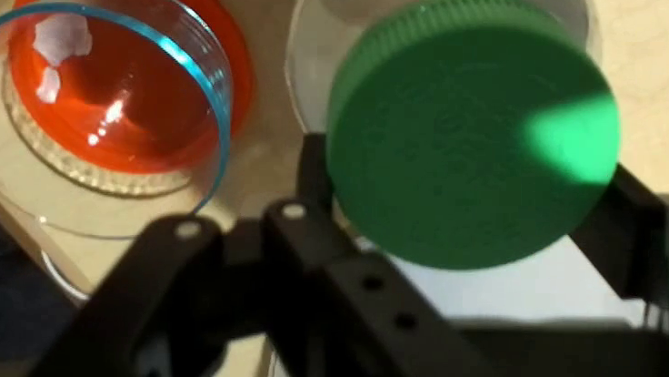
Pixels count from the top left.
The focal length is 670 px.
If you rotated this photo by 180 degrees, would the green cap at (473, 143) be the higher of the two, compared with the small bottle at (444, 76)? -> yes
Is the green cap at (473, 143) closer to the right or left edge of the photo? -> right
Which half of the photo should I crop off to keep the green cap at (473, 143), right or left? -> left
